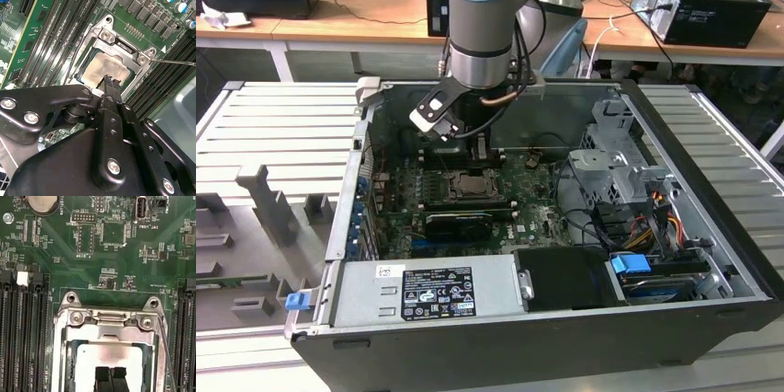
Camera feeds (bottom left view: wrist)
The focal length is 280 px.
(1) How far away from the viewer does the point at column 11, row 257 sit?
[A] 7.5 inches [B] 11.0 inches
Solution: A
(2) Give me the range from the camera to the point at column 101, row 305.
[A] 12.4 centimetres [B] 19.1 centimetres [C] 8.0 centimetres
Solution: B
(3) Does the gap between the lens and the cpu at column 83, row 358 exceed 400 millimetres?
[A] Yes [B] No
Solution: B
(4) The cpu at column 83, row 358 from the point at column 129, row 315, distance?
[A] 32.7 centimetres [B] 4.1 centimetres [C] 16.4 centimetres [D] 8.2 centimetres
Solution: B
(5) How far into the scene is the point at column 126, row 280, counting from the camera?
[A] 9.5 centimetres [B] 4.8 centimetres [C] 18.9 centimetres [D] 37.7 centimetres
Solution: C
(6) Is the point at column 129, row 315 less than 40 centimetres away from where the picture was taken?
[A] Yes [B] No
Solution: A
